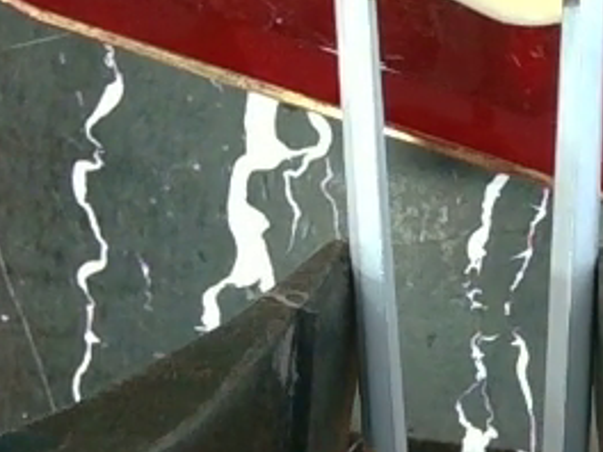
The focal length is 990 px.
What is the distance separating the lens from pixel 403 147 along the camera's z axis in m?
0.218

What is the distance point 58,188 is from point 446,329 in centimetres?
9.3

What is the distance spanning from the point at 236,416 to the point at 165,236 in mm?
153

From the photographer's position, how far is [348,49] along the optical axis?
0.472 ft

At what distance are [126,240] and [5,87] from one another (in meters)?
0.043

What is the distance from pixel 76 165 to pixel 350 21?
0.111 m

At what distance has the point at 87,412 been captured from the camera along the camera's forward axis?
0.092 m

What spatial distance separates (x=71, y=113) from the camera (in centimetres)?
23.4

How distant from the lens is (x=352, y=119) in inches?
5.68

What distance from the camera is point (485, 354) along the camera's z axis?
229mm

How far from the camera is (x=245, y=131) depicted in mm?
225

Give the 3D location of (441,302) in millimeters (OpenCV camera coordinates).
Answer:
(33, 18, 228)

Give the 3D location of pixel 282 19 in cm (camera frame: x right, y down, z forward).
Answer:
(-0.3, -4.4, 21.2)

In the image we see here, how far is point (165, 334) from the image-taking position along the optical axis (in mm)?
247

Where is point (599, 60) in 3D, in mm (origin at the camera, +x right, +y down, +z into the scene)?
(42, -24, 135)

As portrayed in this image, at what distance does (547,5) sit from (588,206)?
0.063 metres

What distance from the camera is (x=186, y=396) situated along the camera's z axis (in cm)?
9.3
